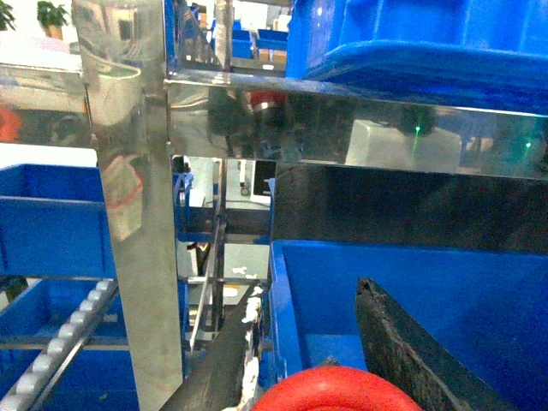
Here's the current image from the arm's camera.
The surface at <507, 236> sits 55 centimeters from the camera.
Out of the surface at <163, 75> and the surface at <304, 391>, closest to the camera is the surface at <304, 391>.
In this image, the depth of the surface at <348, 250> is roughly 51 centimeters.
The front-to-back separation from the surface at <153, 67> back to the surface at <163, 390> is 10 centimeters.
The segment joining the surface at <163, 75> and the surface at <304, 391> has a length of 14 centimeters.
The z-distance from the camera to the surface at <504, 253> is 54 centimeters.
